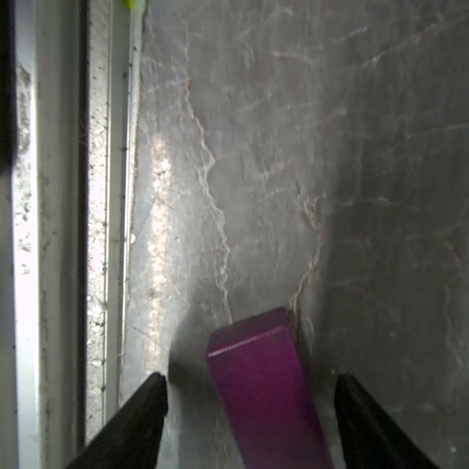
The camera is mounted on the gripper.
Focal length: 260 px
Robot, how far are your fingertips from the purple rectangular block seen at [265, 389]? roughly 10 mm
